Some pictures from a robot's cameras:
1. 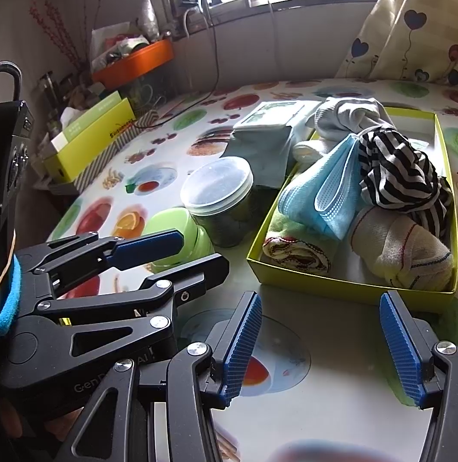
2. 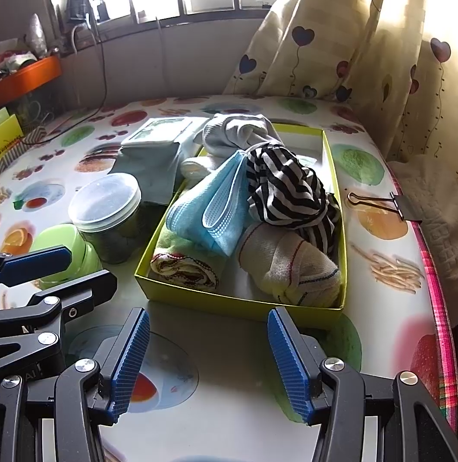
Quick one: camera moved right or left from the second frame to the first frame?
Left
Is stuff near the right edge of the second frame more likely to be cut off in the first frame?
Yes
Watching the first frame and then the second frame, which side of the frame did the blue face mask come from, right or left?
Right
